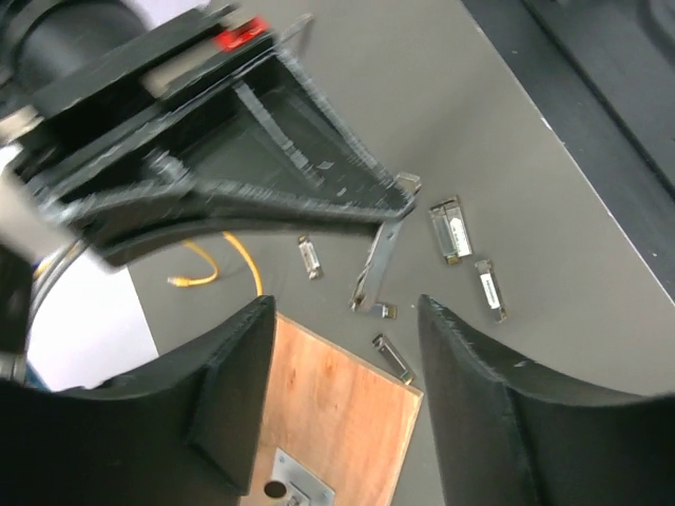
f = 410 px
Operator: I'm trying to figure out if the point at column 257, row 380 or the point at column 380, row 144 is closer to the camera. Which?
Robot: the point at column 257, row 380
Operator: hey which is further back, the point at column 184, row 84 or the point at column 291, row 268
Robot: the point at column 291, row 268
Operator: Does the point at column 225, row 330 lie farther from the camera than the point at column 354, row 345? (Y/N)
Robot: N
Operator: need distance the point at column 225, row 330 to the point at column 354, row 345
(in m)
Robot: 0.372 metres
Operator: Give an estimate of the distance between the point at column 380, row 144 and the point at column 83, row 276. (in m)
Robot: 0.596 metres
